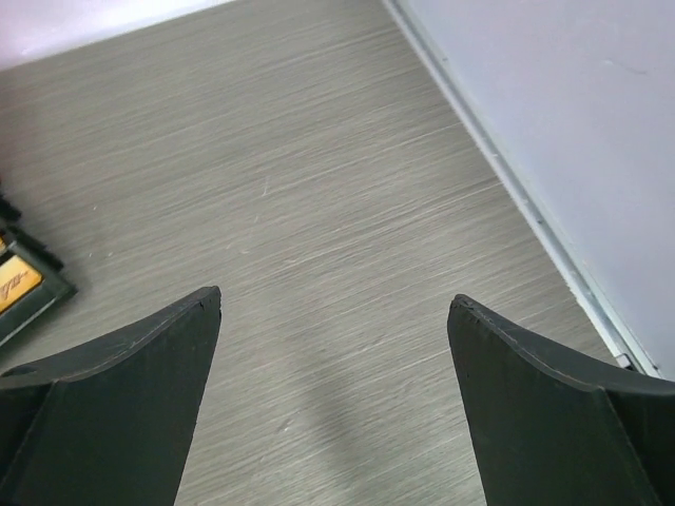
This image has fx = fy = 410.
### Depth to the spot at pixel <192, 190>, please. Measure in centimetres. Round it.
Somewhere near 45 cm.

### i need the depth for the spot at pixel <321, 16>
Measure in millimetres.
That's 555 mm.

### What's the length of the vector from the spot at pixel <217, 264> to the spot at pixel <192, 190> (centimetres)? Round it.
Estimated: 10 cm.

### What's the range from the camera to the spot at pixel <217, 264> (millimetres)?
417 mm, roughly.

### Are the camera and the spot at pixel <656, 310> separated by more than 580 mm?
no

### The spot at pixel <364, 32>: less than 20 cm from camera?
no

